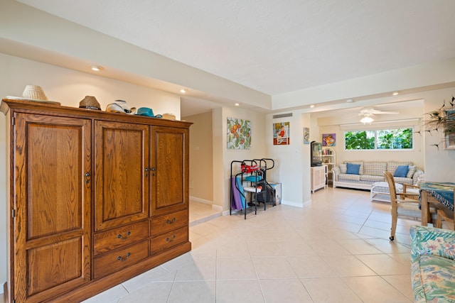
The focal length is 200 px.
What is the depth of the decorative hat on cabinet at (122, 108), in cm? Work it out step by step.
Opposite edges: (106, 105), (136, 109)
Actual size ≈ 31.5 cm
Apparent size = √((136 − 106)² + (109 − 105)²) = 30 px
Distance = focal length × actual size / apparent size = 200 × 31.5 / 30 = 210.0 cm
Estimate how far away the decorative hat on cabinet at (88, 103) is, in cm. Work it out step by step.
Opposite edges: (79, 102), (100, 105)
Actual size ≈ 20.8 cm
Apparent size = √((100 − 79)² + (105 − 102)²) = 21 px
Distance = focal length × actual size / apparent size = 200 × 20.8 / 21 = 198.1 cm
